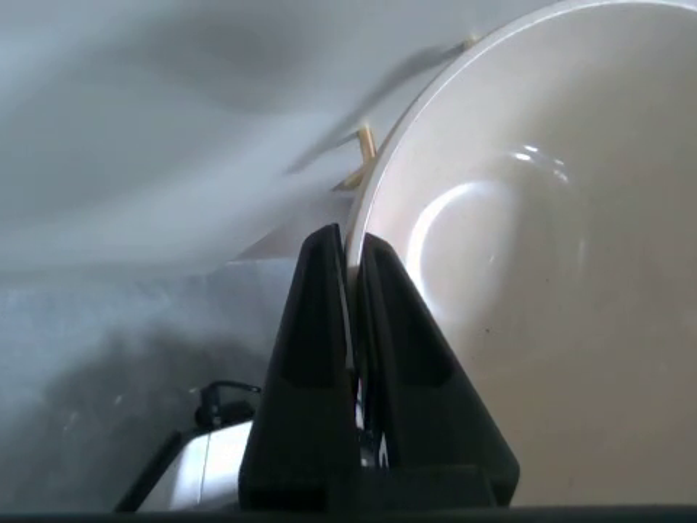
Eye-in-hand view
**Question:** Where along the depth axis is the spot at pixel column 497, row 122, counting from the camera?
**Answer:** Around 18.0 centimeters.

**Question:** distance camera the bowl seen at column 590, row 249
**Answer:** Looks like 20.5 centimeters.

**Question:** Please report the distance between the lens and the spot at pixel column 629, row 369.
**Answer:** I'd say 19.7 centimeters.

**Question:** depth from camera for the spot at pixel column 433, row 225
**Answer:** That's 19.3 centimeters.

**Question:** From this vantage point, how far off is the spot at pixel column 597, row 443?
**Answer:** About 18.3 centimeters from the camera.

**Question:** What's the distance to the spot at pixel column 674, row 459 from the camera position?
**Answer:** It's about 17.7 centimeters away.

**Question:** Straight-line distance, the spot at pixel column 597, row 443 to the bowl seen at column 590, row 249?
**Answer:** That's roughly 7.7 centimeters.

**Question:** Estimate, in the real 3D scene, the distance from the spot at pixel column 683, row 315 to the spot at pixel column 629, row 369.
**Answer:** Approximately 2.9 centimeters.

